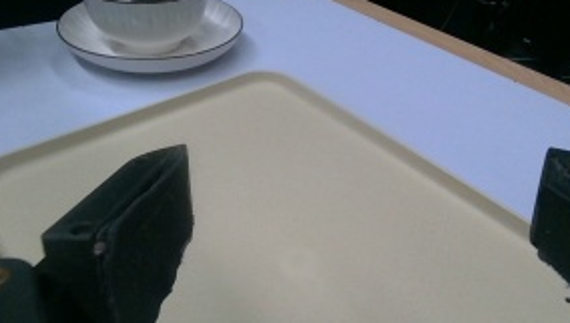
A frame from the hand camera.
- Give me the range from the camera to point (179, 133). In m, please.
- approximately 0.355m
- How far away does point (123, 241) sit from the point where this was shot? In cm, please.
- approximately 6.8cm
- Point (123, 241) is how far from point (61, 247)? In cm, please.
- approximately 0.8cm
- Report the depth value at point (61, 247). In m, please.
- approximately 0.063m
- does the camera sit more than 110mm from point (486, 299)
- yep
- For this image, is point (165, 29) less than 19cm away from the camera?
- nope
